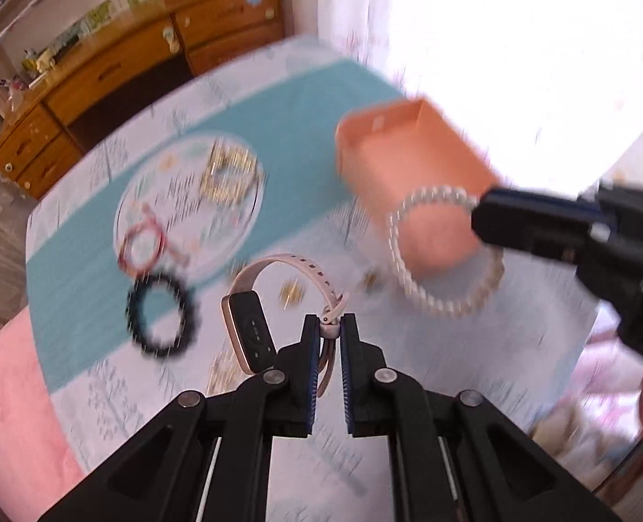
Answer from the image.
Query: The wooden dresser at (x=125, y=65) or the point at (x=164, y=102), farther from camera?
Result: the wooden dresser at (x=125, y=65)
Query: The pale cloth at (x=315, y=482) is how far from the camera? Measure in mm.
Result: 181 millimetres
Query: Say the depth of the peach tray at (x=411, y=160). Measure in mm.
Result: 279 millimetres
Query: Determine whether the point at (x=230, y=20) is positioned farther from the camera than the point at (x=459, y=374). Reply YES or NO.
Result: YES
